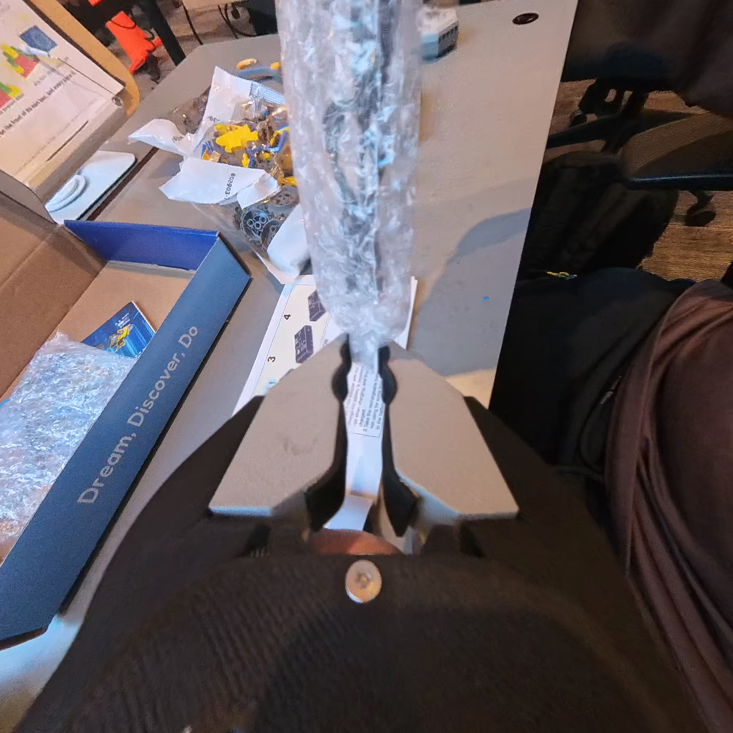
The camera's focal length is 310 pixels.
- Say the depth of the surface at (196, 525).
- ~6.1 cm
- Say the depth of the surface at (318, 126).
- ~7.5 cm
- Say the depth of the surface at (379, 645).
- ~4.3 cm
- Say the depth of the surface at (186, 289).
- ~25.7 cm
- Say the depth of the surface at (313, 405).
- ~9.1 cm
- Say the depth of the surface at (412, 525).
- ~7.5 cm
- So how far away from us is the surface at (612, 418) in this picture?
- ~26.3 cm
